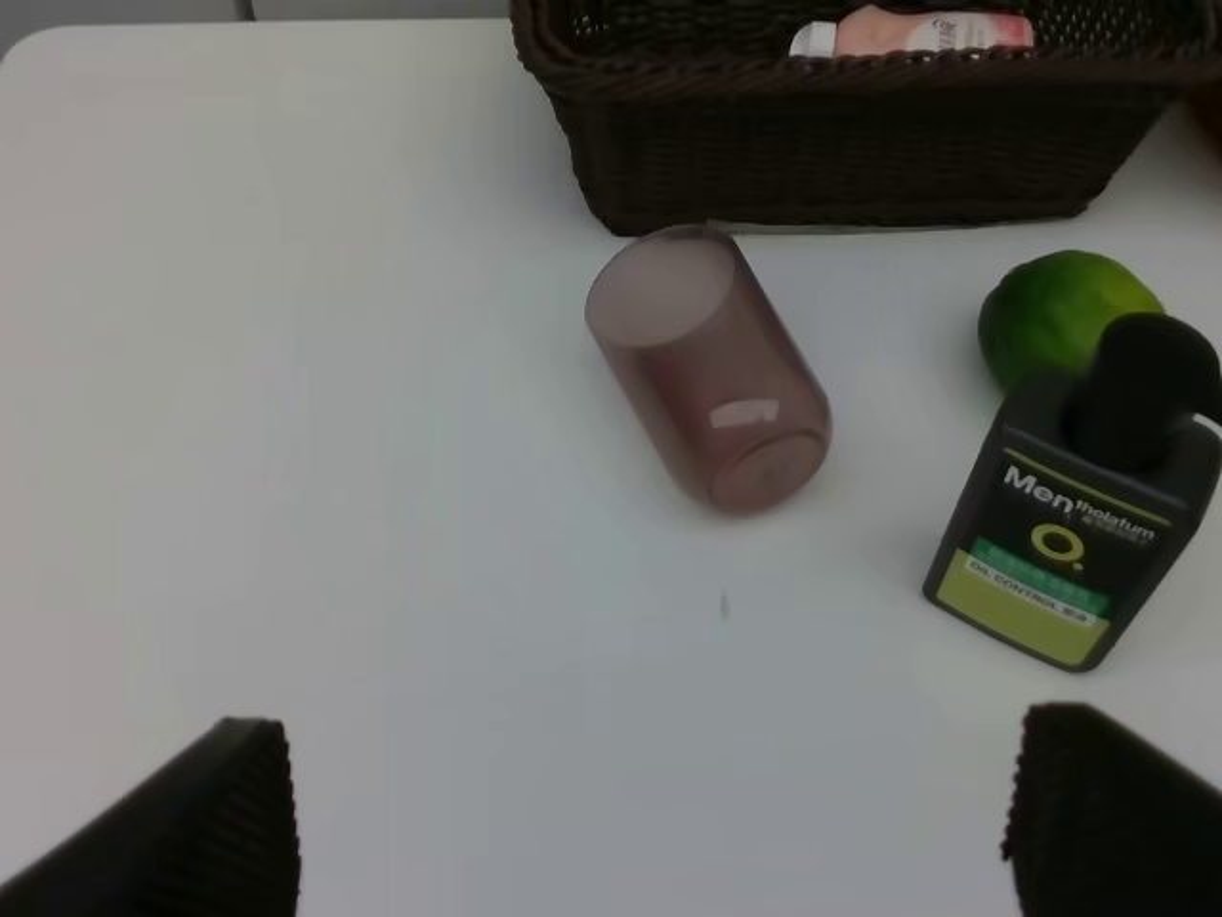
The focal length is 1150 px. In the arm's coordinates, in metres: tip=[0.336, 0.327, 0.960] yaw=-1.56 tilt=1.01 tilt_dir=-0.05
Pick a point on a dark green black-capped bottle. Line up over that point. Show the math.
Dark green black-capped bottle: pixel (1089, 495)
Going straight down, the gripper lands: below the picture
Gap right in the picture ≈ 0.145 m
Gap up in the picture ≈ 0.135 m
Picture right, in the arm's axes = (cos(yaw), sin(yaw)) = (cos(-1.56), sin(-1.56)) = (0.011, -1.000)
Picture up, in the arm's axes = (-sin(yaw), cos(yaw)) = (1.000, 0.011)
Move = gap right × picture right + gap up × picture up = 0.145 × (0.011, -1.000) + 0.135 × (1.000, 0.011) = (0.137, -0.144) m
Goal = tip + move = (0.336, 0.327) + (0.137, -0.144) = (0.473, 0.183) m
Distance to move = √(0.137² + (-0.144)²) = 0.199 m
Already lined up (within 0.02 m)? 0.199 ≥ 0.02, so no
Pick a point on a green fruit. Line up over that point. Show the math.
Green fruit: pixel (1054, 304)
Going straight down, the gripper lands: below the picture
Gap right in the picture ≈ 0.183 m
Gap up in the picture ≈ 0.255 m
Picture right, in the arm's axes = (cos(yaw), sin(yaw)) = (cos(-1.56), sin(-1.56)) = (0.011, -1.000)
Picture up, in the arm's axes = (-sin(yaw), cos(yaw)) = (1.000, 0.011)
Move = gap right × picture right + gap up × picture up = 0.183 × (0.011, -1.000) + 0.255 × (1.000, 0.011) = (0.257, -0.180) m
Goal = tip + move = (0.336, 0.327) + (0.257, -0.180) = (0.593, 0.147) m
Distance to move = √(0.257² + (-0.180)²) = 0.314 m
Already lined up (within 0.02 m)? 0.314 ≥ 0.02, so no
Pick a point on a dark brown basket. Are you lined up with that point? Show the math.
Dark brown basket: pixel (690, 115)
Going straight down, the gripper lands: below the picture
Gap right in the picture ≈ 0.045 m
Gap up in the picture ≈ 0.333 m
Picture right, in the arm's axes = (cos(yaw), sin(yaw)) = (cos(-1.56), sin(-1.56)) = (0.011, -1.000)
Picture up, in the arm's axes = (-sin(yaw), cos(yaw)) = (1.000, 0.011)
Move = gap right × picture right + gap up × picture up = 0.045 × (0.011, -1.000) + 0.333 × (1.000, 0.011) = (0.333, -0.041) m
Goal = tip + move = (0.336, 0.327) + (0.333, -0.041) = (0.669, 0.286) m
Distance to move = √(0.333² + (-0.041)²) = 0.336 m
Lined up (within 0.02 m)? 0.336 ≥ 0.02, so no
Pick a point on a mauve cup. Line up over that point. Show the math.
Mauve cup: pixel (728, 400)
Going straight down, the gripper lands: below the picture
Gap right in the picture ≈ 0.054 m
Gap up in the picture ≈ 0.201 m
Picture right, in the arm's axes = (cos(yaw), sin(yaw)) = (cos(-1.56), sin(-1.56)) = (0.011, -1.000)
Picture up, in the arm's axes = (-sin(yaw), cos(yaw)) = (1.000, 0.011)
Move = gap right × picture right + gap up × picture up = 0.054 × (0.011, -1.000) + 0.201 × (1.000, 0.011) = (0.202, -0.052) m
Goal = tip + move = (0.336, 0.327) + (0.202, -0.052) = (0.538, 0.275) m
Distance to move = √(0.202² + (-0.052)²) = 0.209 m
Already lined up (within 0.02 m)? 0.209 ≥ 0.02, so no
